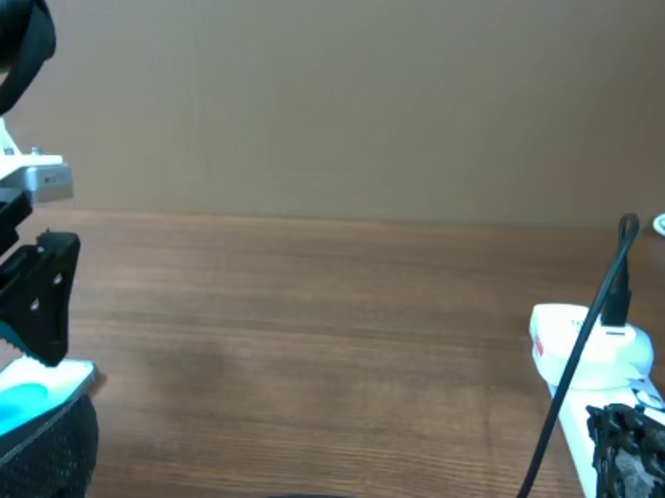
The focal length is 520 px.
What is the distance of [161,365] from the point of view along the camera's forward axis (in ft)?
1.313

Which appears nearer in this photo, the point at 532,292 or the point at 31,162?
the point at 31,162

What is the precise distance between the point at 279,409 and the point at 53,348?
14.6 centimetres

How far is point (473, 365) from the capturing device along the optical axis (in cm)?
39.6

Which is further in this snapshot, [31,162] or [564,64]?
[564,64]

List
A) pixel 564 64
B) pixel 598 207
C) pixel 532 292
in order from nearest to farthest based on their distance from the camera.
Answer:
pixel 532 292, pixel 564 64, pixel 598 207

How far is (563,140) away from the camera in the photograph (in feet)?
1.887

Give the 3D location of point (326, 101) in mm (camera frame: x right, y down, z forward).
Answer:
(-7, -166, 582)

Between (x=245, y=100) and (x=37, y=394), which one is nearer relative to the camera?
(x=37, y=394)

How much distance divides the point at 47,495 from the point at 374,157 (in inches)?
21.74

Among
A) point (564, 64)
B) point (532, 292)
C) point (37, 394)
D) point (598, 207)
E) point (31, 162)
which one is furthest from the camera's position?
point (598, 207)

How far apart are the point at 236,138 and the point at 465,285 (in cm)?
31.3

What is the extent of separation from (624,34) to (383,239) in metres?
0.329

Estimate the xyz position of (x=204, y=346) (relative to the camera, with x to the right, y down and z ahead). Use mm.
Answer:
(-102, 78, 422)

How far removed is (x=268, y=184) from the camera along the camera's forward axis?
63.5 centimetres

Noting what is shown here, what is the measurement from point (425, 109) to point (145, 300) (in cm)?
35.5

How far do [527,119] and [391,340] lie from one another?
0.311 metres

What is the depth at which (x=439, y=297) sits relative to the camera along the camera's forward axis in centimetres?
48.3

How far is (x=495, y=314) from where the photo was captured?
0.458 meters

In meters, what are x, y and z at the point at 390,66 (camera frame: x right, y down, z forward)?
(0.063, -0.198, 0.557)

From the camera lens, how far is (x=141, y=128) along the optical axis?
0.619 meters

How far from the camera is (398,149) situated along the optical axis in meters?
0.599

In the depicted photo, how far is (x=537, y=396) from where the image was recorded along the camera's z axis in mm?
367
